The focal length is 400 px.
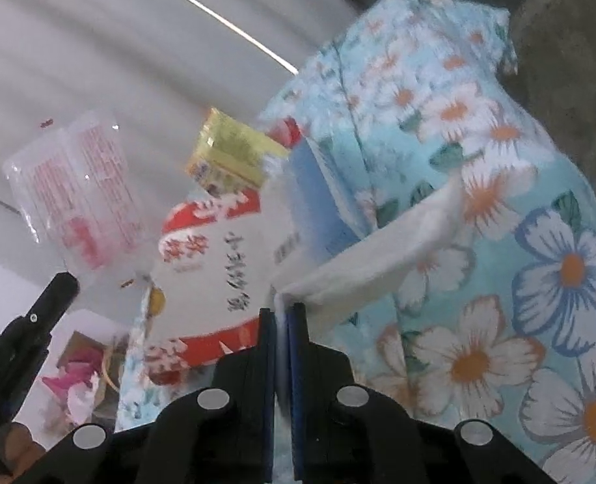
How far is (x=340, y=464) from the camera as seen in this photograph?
0.068 m

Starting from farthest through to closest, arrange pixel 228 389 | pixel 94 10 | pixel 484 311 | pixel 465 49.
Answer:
pixel 94 10
pixel 465 49
pixel 484 311
pixel 228 389

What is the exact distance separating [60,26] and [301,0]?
0.761 m

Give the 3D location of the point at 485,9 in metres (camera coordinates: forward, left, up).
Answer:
(0.486, -0.292, 0.348)

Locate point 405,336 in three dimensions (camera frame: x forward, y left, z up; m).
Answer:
(0.218, -0.061, -0.054)

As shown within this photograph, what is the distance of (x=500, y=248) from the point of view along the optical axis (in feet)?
0.630

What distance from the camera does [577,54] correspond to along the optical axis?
690 millimetres

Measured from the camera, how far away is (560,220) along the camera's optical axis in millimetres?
171

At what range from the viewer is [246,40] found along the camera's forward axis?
1.080 m

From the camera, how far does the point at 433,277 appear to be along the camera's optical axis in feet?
0.725

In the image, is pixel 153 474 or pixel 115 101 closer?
pixel 153 474

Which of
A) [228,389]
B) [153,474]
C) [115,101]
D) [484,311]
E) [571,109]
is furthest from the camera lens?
[115,101]

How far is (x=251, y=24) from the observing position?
3.452ft

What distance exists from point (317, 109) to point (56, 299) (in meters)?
0.327

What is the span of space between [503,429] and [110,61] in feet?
4.354

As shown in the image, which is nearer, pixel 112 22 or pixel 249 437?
pixel 249 437

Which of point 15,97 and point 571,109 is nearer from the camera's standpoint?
point 571,109

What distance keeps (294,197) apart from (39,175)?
19.3 centimetres

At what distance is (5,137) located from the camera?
3.681 feet

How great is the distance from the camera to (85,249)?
0.782 feet

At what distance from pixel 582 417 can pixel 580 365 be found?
2.3 centimetres

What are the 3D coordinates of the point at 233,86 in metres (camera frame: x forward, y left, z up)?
(1.165, 0.196, 0.480)

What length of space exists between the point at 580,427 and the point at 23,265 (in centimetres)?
157.2
